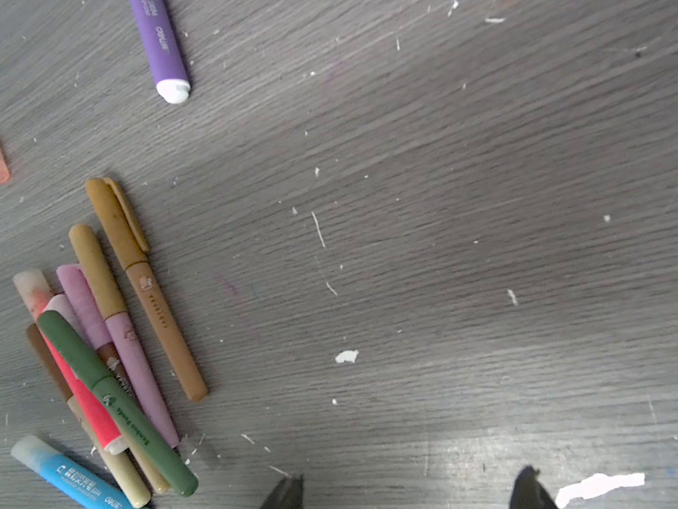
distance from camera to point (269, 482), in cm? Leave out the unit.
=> 22.9
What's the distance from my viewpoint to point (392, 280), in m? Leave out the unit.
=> 0.182
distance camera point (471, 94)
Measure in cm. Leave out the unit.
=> 15.8
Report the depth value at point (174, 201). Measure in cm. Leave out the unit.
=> 25.3
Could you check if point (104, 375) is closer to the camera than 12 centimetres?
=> nope
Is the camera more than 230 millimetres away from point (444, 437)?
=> nope
